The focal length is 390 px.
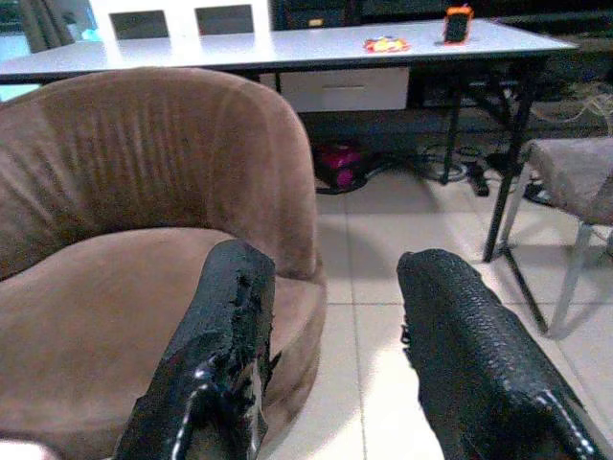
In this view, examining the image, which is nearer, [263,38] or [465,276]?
[465,276]

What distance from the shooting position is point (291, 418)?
83.2 cm

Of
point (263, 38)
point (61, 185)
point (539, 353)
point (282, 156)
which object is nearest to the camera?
point (539, 353)

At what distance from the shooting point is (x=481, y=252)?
143.8cm

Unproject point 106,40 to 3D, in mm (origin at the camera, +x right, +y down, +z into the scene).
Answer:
(-823, -772, 1589)

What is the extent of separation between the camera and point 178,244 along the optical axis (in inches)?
35.59

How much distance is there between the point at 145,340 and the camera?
65.4 cm

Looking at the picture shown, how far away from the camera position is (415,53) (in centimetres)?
98.9

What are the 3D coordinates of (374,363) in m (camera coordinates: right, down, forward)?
(0.187, 0.373, 1.056)

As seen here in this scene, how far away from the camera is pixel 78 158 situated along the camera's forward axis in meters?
0.915

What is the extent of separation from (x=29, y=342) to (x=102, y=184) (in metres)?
0.406

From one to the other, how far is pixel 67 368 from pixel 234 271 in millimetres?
695

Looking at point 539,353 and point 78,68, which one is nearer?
point 539,353

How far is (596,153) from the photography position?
3.506 ft

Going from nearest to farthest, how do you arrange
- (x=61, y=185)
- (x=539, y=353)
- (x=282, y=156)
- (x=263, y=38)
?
(x=539, y=353), (x=282, y=156), (x=61, y=185), (x=263, y=38)

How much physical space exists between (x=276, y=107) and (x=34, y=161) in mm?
571

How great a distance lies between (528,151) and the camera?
3.918ft

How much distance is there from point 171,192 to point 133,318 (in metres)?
0.353

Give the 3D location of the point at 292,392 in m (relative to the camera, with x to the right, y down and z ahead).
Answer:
(-0.026, 0.328, 0.767)

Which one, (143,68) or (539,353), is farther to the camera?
(143,68)

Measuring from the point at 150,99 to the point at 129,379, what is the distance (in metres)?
0.634

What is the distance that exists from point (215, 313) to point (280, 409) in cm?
76.6

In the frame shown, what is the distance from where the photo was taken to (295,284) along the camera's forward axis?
31.60 inches
